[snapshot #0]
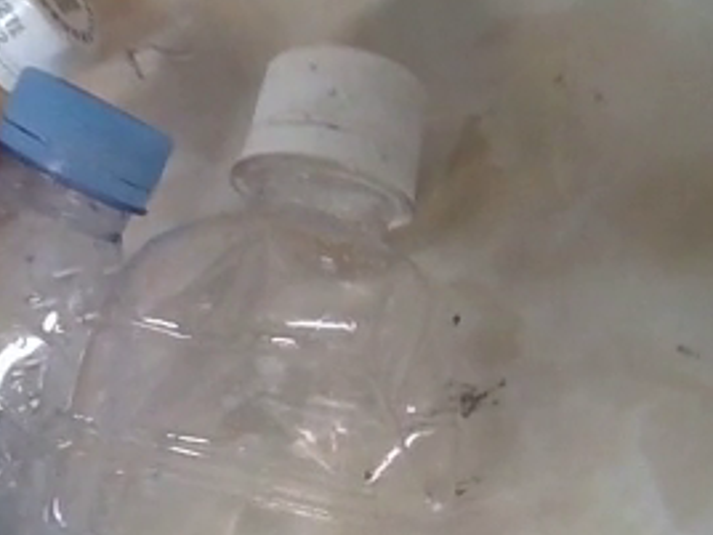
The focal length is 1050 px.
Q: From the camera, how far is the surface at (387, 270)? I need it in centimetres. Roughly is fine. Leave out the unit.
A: 17
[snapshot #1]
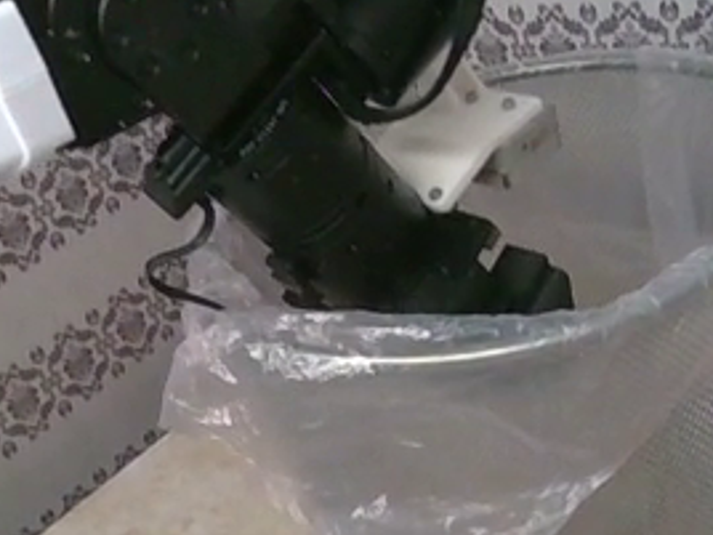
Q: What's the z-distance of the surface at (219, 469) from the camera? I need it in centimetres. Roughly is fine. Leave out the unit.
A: 81
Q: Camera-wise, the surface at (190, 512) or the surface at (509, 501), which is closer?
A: surface at (509, 501)
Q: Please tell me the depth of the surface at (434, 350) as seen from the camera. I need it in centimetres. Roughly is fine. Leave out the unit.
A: 36
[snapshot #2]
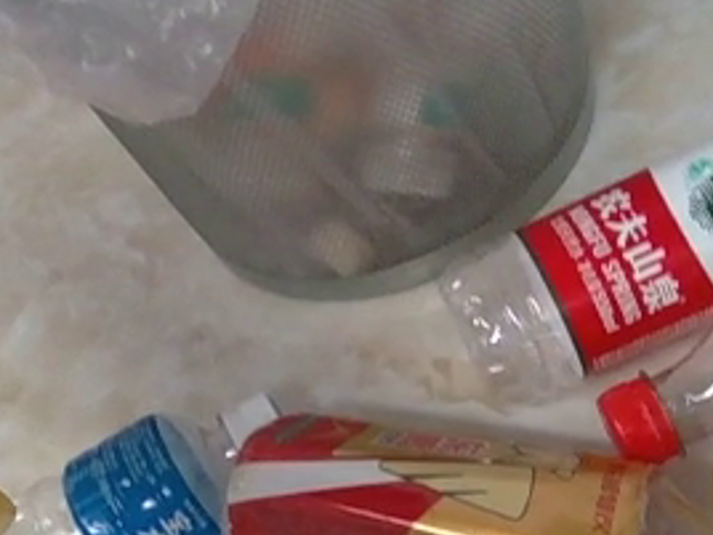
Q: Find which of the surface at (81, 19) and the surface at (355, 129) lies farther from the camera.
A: surface at (355, 129)
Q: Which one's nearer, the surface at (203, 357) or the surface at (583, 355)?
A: surface at (583, 355)
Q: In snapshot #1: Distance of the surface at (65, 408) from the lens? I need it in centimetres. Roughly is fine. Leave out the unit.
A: 87
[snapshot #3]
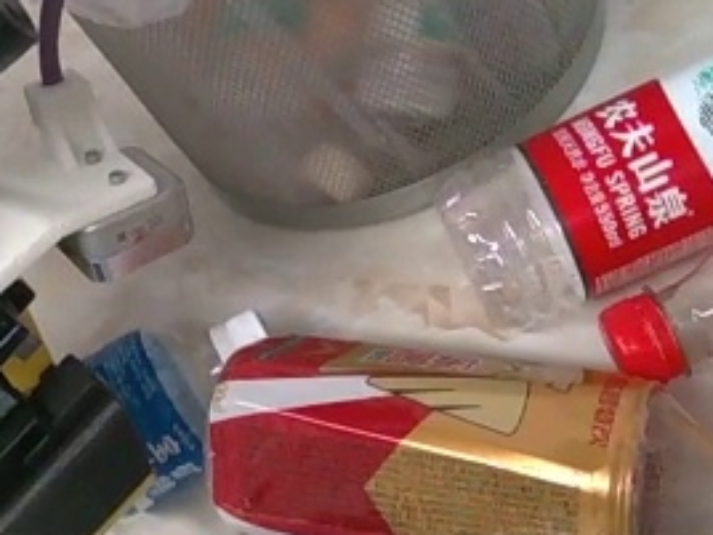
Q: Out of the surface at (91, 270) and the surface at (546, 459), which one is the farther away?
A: surface at (91, 270)
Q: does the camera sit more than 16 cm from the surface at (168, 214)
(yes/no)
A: yes
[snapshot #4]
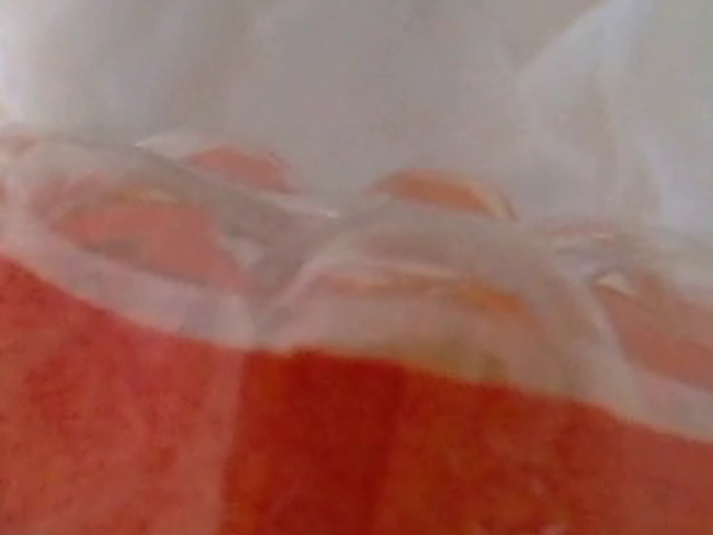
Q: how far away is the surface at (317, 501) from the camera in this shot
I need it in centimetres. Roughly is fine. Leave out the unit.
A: 5
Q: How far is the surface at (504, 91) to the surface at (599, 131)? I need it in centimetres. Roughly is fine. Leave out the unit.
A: 1
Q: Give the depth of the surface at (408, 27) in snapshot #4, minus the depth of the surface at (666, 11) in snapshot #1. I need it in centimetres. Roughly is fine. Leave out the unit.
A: -60
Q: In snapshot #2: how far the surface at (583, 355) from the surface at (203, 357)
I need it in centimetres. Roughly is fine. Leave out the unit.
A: 20
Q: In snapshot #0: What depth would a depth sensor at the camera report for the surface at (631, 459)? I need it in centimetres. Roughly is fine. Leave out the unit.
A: 18
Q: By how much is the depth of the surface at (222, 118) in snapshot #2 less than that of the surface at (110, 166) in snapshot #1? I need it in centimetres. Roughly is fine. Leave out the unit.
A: 47
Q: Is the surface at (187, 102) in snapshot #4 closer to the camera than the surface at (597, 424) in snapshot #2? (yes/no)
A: yes
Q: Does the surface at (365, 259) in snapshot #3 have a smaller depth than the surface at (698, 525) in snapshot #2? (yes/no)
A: no
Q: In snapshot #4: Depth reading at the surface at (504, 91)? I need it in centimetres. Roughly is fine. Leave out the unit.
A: 12
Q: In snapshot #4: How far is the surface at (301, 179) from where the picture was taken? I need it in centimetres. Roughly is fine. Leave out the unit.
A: 13
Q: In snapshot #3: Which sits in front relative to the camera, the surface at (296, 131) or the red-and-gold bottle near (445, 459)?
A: red-and-gold bottle near (445, 459)
